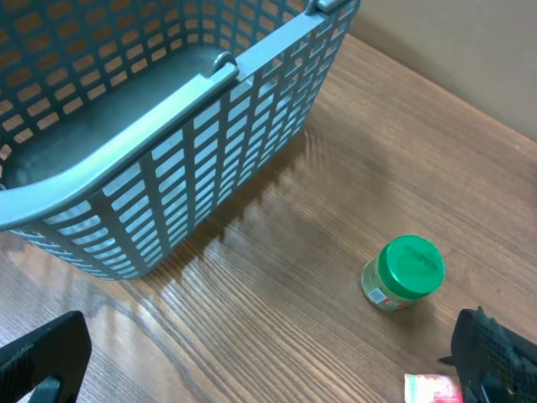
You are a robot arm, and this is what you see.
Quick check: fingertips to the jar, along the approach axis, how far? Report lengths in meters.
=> The forward offset of the jar from the gripper's fingertips along the gripper's axis is 0.234m.
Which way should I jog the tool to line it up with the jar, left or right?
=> Horizontally, the jar is offset from the gripper to the right.
